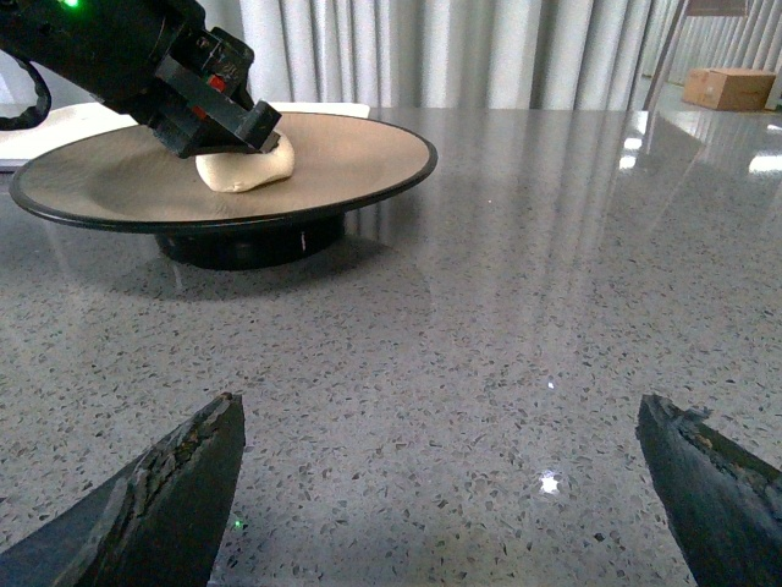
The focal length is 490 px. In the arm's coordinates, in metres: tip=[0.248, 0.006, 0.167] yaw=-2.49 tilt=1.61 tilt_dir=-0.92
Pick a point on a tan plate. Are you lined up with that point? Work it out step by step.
Tan plate: at (115, 180)
Spot straight below the gripper: (428, 548)
Error right in the picture ≈ -0.169 m
Error up in the picture ≈ 0.201 m
Picture right, in the arm's axes = (cos(yaw), sin(yaw)) = (cos(-2.49), sin(-2.49)) = (-0.795, -0.606)
Picture up, in the arm's axes = (-sin(yaw), cos(yaw)) = (0.606, -0.795)
Move = error right × picture right + error up × picture up = -0.169 × (-0.795, -0.606) + 0.201 × (0.606, -0.795) = (0.256, -0.057) m
Target = tip + move = (0.248, 0.006) + (0.256, -0.057) = (0.504, -0.051) m
Length of the move = √(0.256² + (-0.057)²) = 0.262 m
Lined up (within 0.02 m)? 0.262 ≥ 0.02, so no
